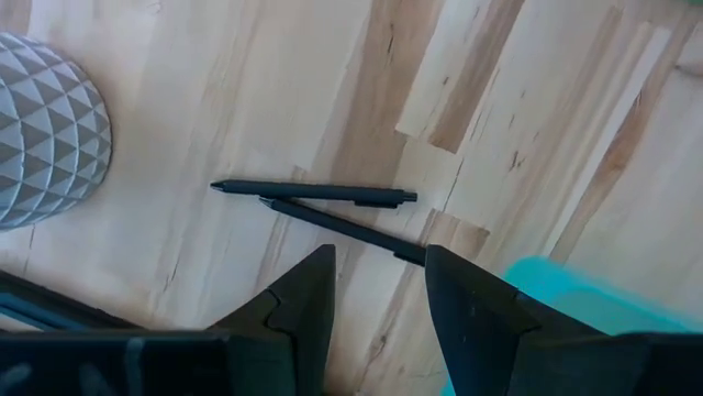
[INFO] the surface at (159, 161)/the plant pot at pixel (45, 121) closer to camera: plant pot at pixel (45, 121)
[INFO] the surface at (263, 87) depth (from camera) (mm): 243
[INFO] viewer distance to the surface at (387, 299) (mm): 264
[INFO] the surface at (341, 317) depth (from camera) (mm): 271
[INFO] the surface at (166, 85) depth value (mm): 250
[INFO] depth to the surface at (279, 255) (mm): 266
